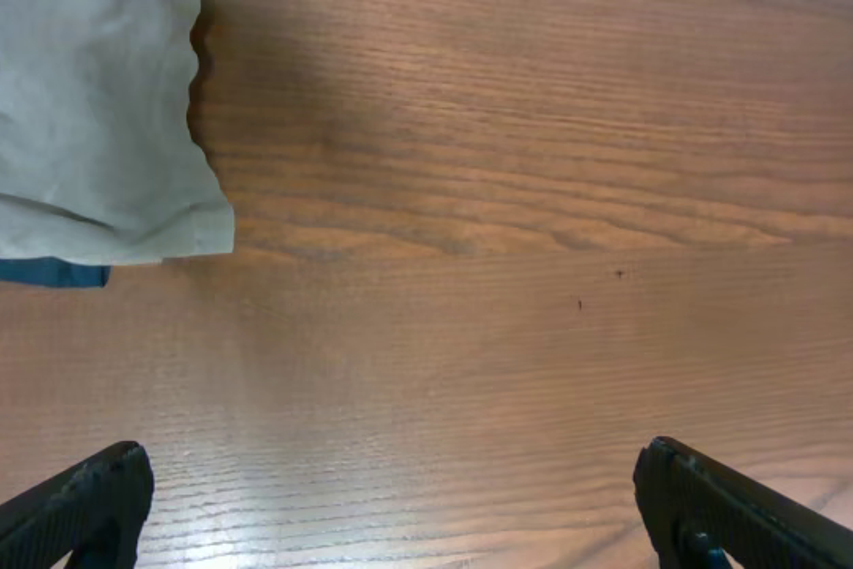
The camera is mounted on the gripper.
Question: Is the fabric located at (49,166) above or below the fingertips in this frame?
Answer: In the frame, the fabric located at (49,166) is above the fingertips.

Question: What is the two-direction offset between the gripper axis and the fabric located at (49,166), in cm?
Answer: The gripper should go 13.4 centimeters to the left and 2.6 centimeters up.

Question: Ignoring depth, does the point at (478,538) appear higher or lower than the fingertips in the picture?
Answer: The point at (478,538) is lower in the picture.

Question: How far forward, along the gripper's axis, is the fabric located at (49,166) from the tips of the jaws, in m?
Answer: Roughly 0.126 meters.

